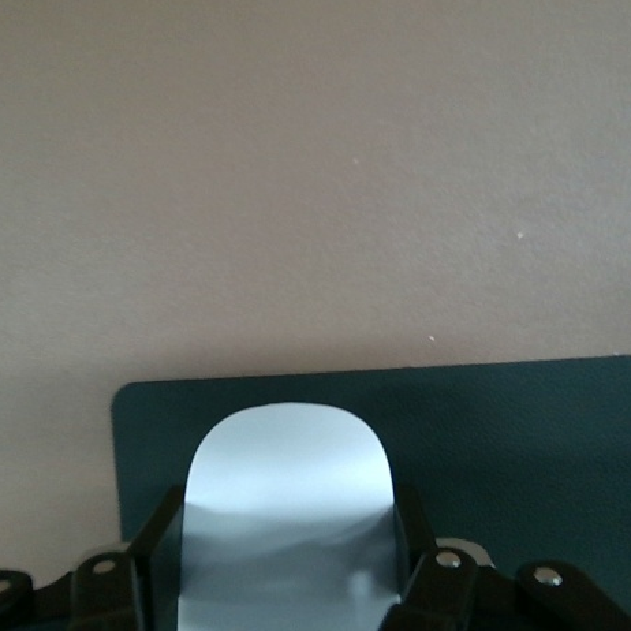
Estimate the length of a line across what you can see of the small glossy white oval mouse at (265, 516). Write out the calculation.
Physical size ≈ 5.8 cm
Endpoints: (183, 516), (398, 516)
Size in the image = 398 − 183 = 215 px
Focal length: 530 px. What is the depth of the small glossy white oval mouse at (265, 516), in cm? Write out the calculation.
Depth = focal length × physical size / size in the image = 530 × 5.8 / 215 = 14.3 cm
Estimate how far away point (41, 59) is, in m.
0.212
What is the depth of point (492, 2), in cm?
19.3
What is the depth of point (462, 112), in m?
0.195
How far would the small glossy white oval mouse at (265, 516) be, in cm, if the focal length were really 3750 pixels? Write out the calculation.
Depth = focal length × physical size / size in the image = 3750 × 5.8 / 215 = 101.2 cm
